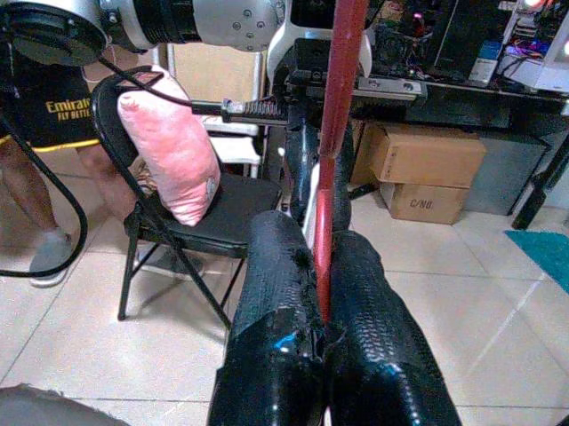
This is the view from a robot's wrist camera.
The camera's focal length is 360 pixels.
- what's the real distance point [47, 232] to the folding chair at pixel [170, 223]
Reply in plain English.
- Roughly 0.620 m.
- what's the real distance point [12, 295] to point [516, 75]
Reply in plain English.
- Roughly 2.071 m.
- what's the real distance point [76, 110] to point [25, 335]
Reply in plain English.
- Roughly 0.665 m.
- what's the real distance point [79, 22] to point [123, 402]
Reply in plain English.
- Roughly 0.938 m.
- Tell me the distance between the camera and the folding chair at pixel [170, 223]. Reply in plain English.
- It's roughly 0.929 m from the lens.
- From where the camera is, is point [516, 75] the more distant one compared to point [25, 335]? Yes or no?
- Yes.
- Can you tell me whether point [47, 232] or point [76, 110] is closer to the camera? Reply in plain English.
- Point [76, 110] is closer to the camera.
- i need the depth for point [79, 22]
Reply in plain English.
- Depth: 0.257 m.
